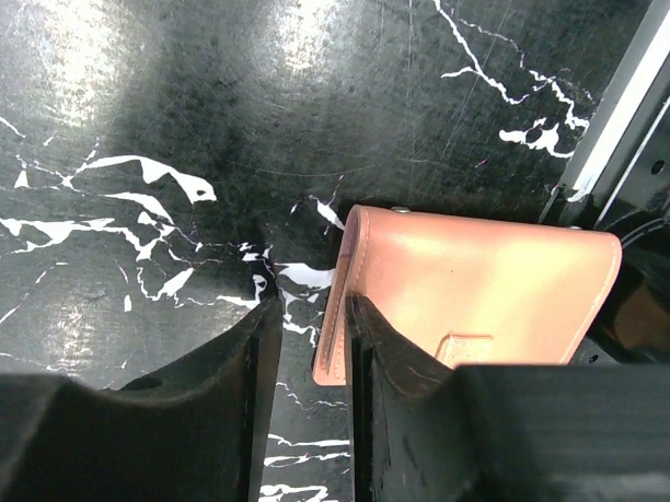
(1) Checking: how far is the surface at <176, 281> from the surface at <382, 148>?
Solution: approximately 7.9 centimetres
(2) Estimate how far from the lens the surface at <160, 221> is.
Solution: approximately 12.8 centimetres
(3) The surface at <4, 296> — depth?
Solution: approximately 12.4 centimetres
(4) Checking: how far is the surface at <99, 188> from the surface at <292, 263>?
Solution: approximately 6.3 centimetres
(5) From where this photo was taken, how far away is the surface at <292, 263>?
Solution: approximately 14.9 centimetres
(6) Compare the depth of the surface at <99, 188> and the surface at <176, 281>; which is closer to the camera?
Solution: the surface at <99, 188>
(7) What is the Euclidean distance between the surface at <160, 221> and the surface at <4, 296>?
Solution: approximately 4.9 centimetres
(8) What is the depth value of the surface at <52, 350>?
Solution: approximately 13.6 centimetres
